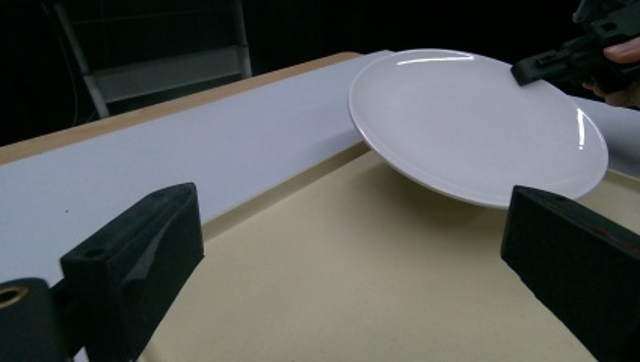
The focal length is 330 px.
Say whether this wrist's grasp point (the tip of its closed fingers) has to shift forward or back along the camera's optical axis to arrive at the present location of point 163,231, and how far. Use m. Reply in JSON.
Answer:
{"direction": "back", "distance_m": 0.043}

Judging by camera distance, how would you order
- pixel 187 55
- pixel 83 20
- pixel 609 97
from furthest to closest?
pixel 187 55 > pixel 83 20 > pixel 609 97

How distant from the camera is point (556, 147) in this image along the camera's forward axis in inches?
10.62

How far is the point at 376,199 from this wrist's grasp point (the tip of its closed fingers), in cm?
18.0

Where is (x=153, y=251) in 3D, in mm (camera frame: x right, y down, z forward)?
(-34, 14, 67)

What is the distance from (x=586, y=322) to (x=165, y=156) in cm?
36.4

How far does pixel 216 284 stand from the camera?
0.218m

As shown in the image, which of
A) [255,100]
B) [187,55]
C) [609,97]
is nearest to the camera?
[609,97]

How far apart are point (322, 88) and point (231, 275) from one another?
363 mm

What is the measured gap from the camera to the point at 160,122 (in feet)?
1.366

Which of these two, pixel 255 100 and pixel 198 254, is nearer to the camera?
pixel 198 254

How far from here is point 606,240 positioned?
64mm

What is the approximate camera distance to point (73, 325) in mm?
55

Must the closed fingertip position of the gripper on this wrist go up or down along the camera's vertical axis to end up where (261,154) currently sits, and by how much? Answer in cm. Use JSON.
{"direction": "up", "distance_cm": 3.6}

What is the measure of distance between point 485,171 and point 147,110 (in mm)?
474

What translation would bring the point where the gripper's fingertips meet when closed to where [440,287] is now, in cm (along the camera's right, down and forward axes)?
(7.0, 6.3, 10.3)

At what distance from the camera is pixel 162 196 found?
0.078 meters

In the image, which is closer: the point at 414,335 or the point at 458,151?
the point at 414,335

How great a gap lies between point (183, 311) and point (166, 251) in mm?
155

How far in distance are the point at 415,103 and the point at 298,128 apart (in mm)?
151

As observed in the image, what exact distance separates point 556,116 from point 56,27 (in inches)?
68.57

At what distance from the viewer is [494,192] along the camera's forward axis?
0.238 m

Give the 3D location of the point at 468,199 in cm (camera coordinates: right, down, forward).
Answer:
(9.7, 1.2, 21.3)

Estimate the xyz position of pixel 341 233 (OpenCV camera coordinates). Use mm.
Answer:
(17, 41, 257)

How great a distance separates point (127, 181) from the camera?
0.313 meters

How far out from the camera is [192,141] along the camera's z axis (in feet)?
1.238

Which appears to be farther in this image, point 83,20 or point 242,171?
point 83,20
